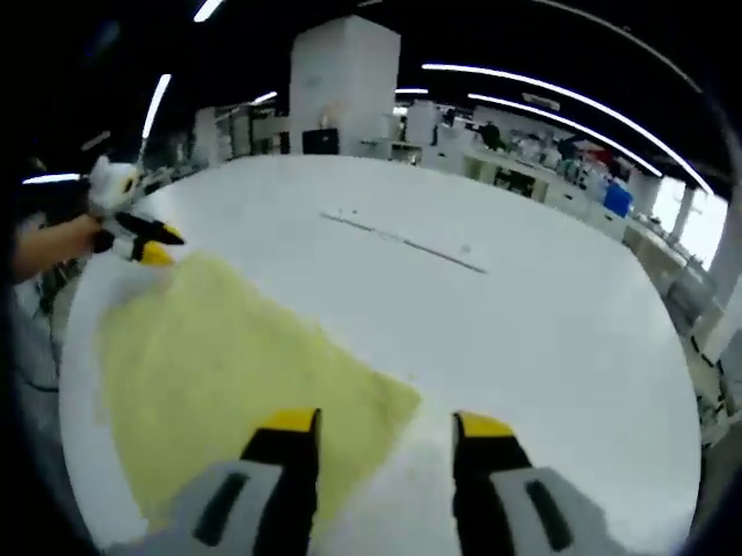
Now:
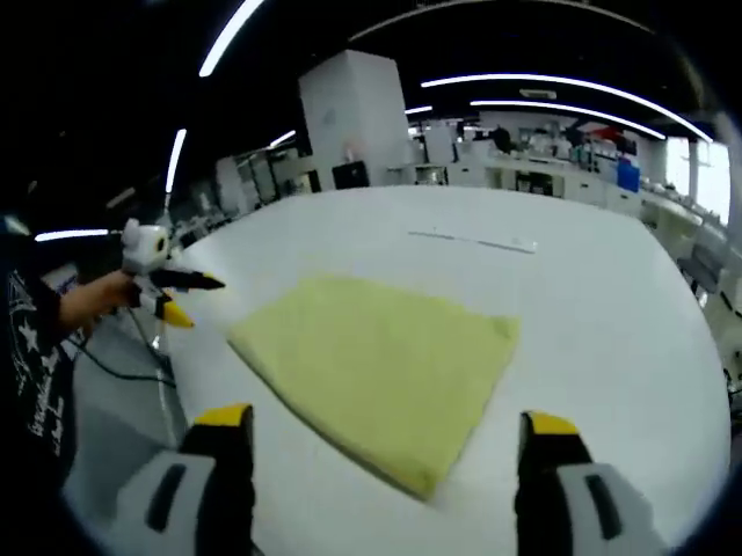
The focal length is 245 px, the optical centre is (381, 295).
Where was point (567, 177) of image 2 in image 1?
[551, 185]
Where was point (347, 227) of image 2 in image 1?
[261, 201]
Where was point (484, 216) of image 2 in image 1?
[433, 208]
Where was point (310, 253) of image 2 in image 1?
[201, 231]
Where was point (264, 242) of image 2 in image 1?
[180, 210]
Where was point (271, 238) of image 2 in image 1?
[190, 204]
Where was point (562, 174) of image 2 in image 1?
[547, 181]
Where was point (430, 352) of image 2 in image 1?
hidden
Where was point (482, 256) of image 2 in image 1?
[397, 272]
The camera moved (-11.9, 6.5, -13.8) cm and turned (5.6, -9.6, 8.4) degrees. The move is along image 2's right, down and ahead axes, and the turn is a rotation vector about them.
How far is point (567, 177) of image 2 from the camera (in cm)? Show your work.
In image 1: (551, 185)
Lens distortion: too large to triangulate
Depth ≈ 149.0 cm
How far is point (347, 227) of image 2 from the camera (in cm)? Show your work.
In image 1: (261, 201)
Lens distortion: too large to triangulate
Depth ≈ 68.2 cm
